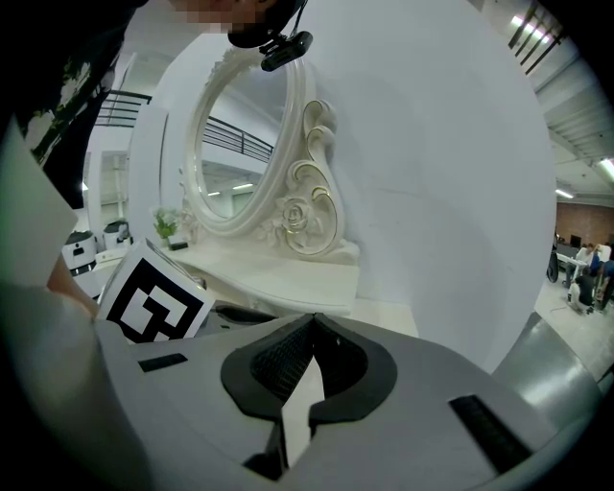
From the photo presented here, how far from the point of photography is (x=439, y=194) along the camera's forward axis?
0.20 metres

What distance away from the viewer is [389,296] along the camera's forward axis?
0.27 m

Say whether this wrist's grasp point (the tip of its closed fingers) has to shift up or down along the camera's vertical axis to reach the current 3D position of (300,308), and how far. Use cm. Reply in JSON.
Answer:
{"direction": "down", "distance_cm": 2.5}

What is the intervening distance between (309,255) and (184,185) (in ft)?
1.85

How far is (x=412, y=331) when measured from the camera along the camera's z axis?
0.20 m

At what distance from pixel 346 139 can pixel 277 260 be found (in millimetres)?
288

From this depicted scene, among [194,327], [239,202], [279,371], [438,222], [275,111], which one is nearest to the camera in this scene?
[279,371]

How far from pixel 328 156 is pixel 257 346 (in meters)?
0.31

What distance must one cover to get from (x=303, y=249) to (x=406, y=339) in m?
0.25

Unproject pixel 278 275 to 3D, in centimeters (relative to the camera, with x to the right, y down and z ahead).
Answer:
(-5.7, 5.4, 24.4)

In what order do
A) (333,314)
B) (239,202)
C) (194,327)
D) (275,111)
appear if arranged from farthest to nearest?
(239,202) → (275,111) → (333,314) → (194,327)

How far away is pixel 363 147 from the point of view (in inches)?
9.19

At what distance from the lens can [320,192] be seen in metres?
0.25

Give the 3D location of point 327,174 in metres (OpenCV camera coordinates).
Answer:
(0.029, -0.128, 0.247)

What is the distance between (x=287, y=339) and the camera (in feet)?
0.24

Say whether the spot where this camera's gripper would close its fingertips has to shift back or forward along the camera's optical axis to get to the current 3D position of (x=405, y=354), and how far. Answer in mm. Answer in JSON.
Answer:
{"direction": "back", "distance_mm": 54}

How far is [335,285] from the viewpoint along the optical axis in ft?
0.69

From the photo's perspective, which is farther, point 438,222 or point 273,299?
point 438,222

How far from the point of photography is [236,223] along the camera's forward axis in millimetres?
350

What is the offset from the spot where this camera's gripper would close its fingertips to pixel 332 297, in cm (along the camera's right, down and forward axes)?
(3.4, 1.5, 7.1)

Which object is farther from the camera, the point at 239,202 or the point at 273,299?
the point at 239,202

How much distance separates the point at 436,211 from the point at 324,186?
21.0 cm

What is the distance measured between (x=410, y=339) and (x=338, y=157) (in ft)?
0.98

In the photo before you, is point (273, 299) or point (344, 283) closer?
point (273, 299)

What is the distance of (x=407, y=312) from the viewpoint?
24.3 cm

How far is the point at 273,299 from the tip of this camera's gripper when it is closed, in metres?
0.09

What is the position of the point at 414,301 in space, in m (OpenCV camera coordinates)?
(0.214, 0.118, 0.253)
